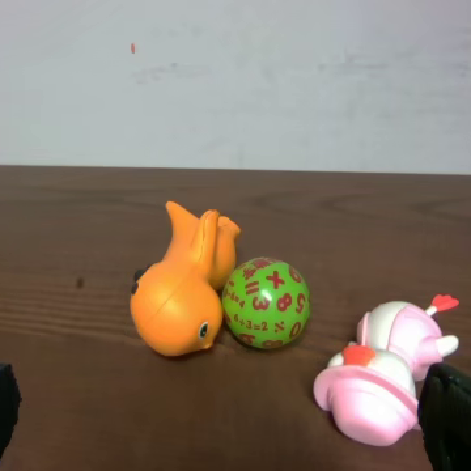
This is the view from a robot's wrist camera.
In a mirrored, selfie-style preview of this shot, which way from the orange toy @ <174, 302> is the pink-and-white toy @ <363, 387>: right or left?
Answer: left
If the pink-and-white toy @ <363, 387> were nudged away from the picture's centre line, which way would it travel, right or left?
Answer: right
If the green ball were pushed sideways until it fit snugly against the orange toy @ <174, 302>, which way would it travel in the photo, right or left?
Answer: left
